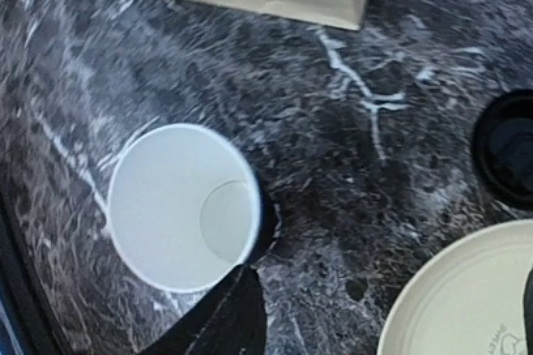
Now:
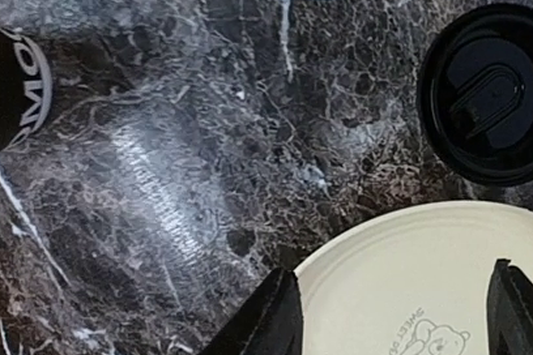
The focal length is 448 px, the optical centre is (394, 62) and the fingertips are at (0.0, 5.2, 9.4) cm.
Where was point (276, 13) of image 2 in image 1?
[368, 123]
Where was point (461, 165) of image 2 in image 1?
[510, 198]
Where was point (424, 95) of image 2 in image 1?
[476, 161]
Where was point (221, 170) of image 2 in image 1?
[339, 235]
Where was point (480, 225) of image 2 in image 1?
[532, 243]
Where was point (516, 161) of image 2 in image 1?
out of view
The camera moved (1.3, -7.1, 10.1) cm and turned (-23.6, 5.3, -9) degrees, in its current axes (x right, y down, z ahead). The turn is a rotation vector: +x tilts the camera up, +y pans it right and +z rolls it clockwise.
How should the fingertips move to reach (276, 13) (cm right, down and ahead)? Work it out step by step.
In image 1: (368, 123)
Lens distortion: small
Corrected for the turn = (368, 123) rotated by (23.6, -5.3, 9) degrees = (330, -73)
Disparity in y = -73 − 13 = -86 px
Pixels from centre = -73 − 62 = -135 px
Depth = (focal length × move down − pixels from centre × move ahead) / disparity = (448 × (-7.1) − (-135) × 10.1) / (-86) = (-3180.8 − (-1363.5)) / (-86) = -1817.3 / (-86) = 21.1 cm
Right of the camera = (x − centre x) × depth / focal length = (276 − 394) × 21.1 / 448 = -5.6 cm
Down from the camera = (y − centre y) × depth / focal length = (13 − 62) × 21.1 / 448 = -2.3 cm
From the fingertips = (right, down, depth) − fingertips = (-5.6, -2.3, 21.1) − (0.0, 5.2, 9.4) = (-5.6, -7.5, 11.7) cm
Is that point where the fingertips would close? no
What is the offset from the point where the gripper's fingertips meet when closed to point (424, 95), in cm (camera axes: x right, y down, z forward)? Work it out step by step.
In image 1: (476, 161)
Lens distortion: small
Corrected for the turn = (476, 161) rotated by (23.6, -5.3, 9) degrees = (431, -17)
Disparity in y = -17 − 95 = -112 px
Pixels from centre = -17 − 62 = -79 px
Depth = (focal length × move down − pixels from centre × move ahead) / disparity = (448 × (-7.1) − (-79) × 10.1) / (-112) = (-3180.8 − (-797.9)) / (-112) = -2382.9 / (-112) = 21.3 cm
Right of the camera = (x − centre x) × depth / focal length = (424 − 394) × 21.3 / 448 = 1.4 cm
Down from the camera = (y − centre y) × depth / focal length = (95 − 62) × 21.3 / 448 = 1.6 cm
From the fingertips = (right, down, depth) − fingertips = (1.4, 1.6, 21.3) − (0.0, 5.2, 9.4) = (1.4, -3.6, 11.9) cm
Is that point where the fingertips would close? no
